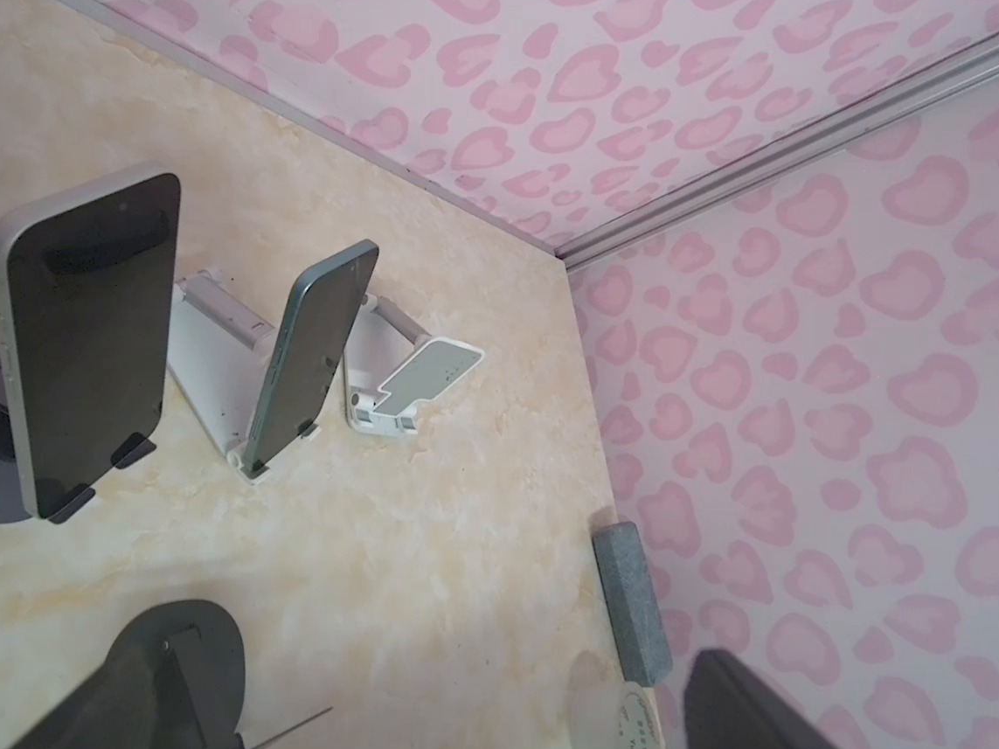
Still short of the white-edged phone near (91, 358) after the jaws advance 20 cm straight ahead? No.
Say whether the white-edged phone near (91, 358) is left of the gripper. Yes.
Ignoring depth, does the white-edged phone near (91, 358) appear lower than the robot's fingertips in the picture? No.
